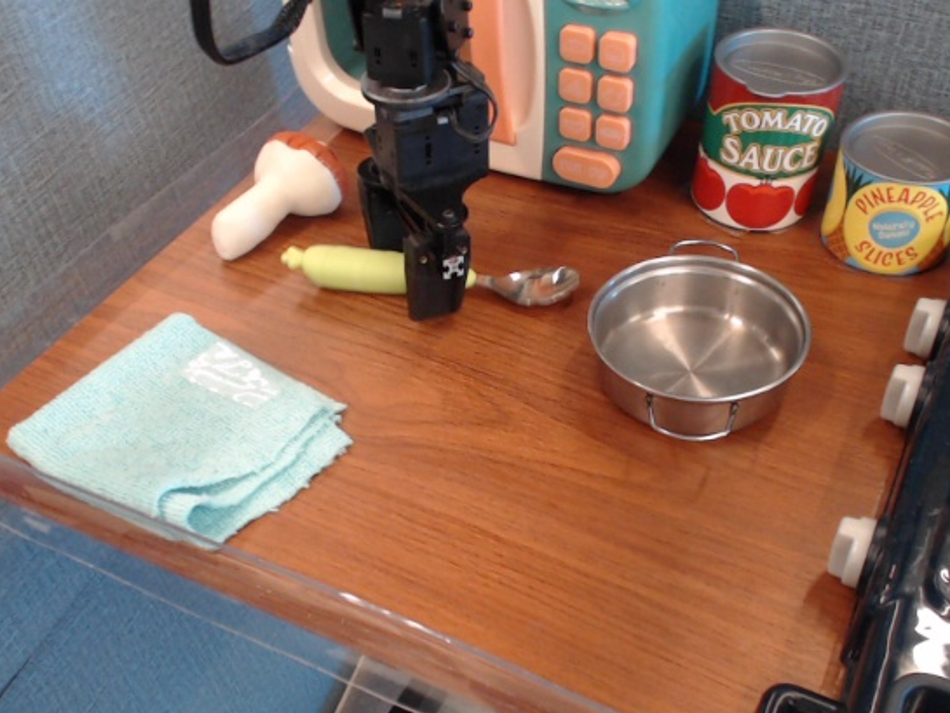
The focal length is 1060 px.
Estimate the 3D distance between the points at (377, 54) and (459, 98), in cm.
4.1
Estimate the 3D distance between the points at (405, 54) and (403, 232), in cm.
11.3
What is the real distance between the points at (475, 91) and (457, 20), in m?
0.031
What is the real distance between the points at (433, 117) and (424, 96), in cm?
1.5
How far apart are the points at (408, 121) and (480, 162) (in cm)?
4.3
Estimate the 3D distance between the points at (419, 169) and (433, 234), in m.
0.033
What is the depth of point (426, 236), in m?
0.479
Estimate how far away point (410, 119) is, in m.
0.470
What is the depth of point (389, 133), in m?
0.478
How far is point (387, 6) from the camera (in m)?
0.443
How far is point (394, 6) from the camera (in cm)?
44.3
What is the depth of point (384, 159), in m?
0.496
